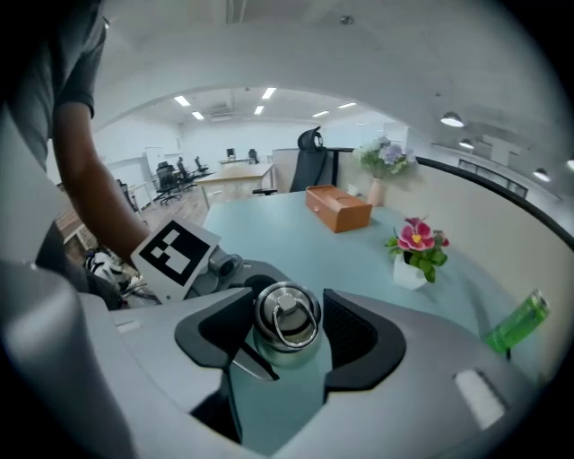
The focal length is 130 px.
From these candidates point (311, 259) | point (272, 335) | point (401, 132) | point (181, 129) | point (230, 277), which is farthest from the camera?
point (181, 129)

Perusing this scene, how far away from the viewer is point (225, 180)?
1350mm

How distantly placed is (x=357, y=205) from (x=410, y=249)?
236 mm

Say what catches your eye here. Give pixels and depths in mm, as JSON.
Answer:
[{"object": "lid", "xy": [288, 315], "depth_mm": 85}]

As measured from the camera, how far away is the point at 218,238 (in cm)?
14.7

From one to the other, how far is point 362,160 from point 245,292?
2.245ft

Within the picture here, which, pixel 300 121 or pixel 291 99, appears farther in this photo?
pixel 300 121

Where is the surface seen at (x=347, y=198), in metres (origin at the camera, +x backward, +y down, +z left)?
(-0.485, -0.097, -0.226)

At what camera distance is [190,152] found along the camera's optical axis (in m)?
4.190

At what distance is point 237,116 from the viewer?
4019 millimetres

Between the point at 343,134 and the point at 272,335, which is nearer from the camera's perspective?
the point at 272,335

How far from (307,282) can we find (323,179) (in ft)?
2.800

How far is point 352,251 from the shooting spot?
34.5 cm

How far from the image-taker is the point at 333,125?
4571 mm

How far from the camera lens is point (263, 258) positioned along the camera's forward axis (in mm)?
333

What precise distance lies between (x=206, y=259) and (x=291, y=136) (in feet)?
18.909

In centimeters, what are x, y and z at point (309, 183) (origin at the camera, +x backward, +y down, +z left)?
(-92.0, -28.7, -15.3)

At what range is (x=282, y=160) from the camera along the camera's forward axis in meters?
1.861
